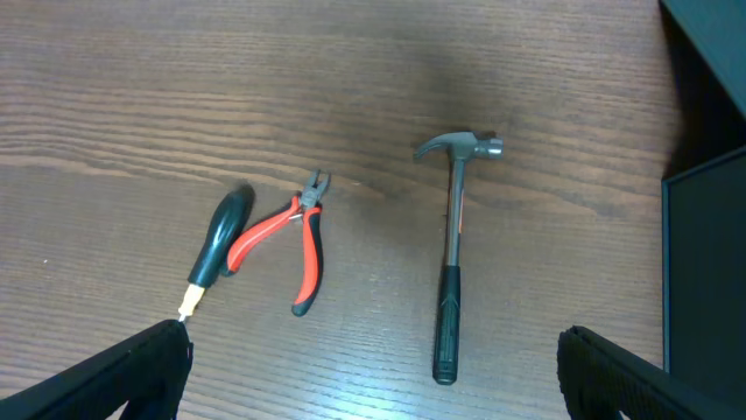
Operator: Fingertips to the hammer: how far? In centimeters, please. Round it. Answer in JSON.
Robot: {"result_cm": 22}
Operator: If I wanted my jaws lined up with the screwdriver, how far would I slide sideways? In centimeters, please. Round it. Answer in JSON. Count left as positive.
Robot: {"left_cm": 11}
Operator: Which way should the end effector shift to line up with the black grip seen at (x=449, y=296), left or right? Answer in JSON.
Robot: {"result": "right"}
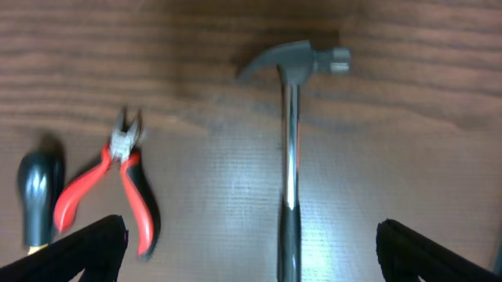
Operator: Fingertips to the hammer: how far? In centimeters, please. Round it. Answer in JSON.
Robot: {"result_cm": 10}
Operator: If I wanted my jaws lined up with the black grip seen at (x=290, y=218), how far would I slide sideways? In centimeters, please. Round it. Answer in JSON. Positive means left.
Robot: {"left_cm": -3}
